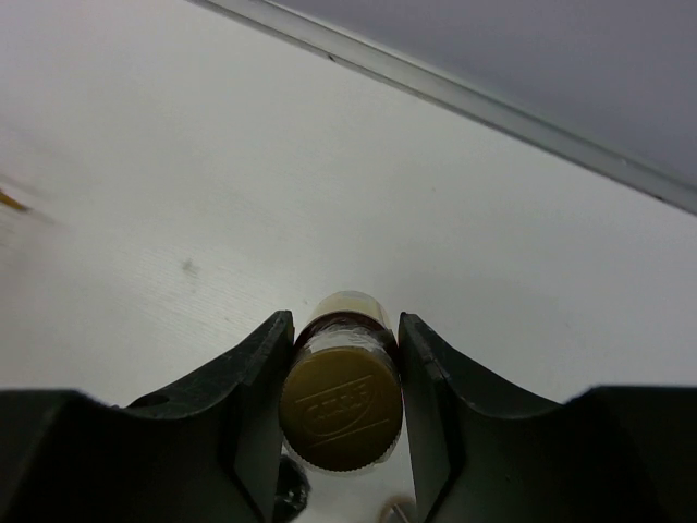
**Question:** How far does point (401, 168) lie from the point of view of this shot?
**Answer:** 44.1cm

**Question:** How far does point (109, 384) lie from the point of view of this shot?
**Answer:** 36.2cm

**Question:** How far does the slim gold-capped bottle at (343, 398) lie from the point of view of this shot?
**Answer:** 9.5cm

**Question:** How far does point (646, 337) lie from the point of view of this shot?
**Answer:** 41.7cm

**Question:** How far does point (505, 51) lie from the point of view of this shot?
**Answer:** 42.5cm

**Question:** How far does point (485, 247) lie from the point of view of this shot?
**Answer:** 42.6cm

